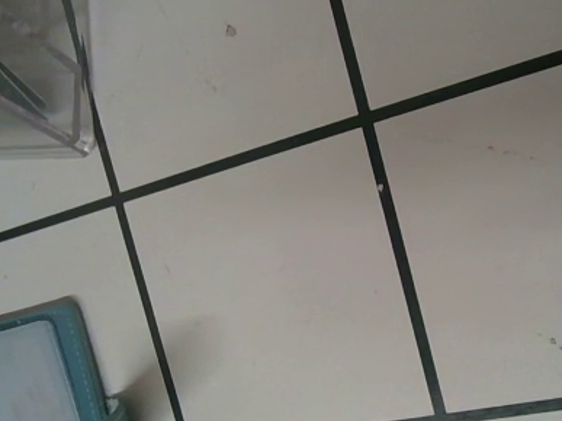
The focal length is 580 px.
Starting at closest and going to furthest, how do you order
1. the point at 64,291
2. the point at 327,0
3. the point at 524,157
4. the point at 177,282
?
the point at 524,157 < the point at 327,0 < the point at 177,282 < the point at 64,291

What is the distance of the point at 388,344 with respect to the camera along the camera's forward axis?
0.184 meters

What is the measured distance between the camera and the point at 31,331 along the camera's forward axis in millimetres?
237

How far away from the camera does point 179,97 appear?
8.26 inches

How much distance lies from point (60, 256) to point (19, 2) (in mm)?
95

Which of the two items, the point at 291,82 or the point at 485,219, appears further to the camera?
the point at 291,82

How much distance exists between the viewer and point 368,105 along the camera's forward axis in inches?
7.18

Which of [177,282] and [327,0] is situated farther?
[177,282]

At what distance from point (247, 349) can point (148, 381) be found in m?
0.046

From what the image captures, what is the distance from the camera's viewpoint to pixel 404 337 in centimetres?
18.1

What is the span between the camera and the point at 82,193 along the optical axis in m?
0.230

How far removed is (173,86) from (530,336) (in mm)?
146

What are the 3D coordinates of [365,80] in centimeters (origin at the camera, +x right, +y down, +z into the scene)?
(2.7, -4.1, 18.2)

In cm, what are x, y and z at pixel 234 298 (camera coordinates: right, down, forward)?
(-1.6, 3.1, 20.5)

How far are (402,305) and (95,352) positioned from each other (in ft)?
0.416

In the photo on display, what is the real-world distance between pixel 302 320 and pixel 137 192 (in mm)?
78

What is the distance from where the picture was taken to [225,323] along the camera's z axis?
208 mm

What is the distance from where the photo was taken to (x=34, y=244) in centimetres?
24.1

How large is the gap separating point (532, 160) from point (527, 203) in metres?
0.013

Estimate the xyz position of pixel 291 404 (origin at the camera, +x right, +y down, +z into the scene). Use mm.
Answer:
(4, 69, 199)

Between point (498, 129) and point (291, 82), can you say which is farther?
point (291, 82)

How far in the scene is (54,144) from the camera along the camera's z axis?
0.764ft

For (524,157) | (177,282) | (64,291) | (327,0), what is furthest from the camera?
(64,291)
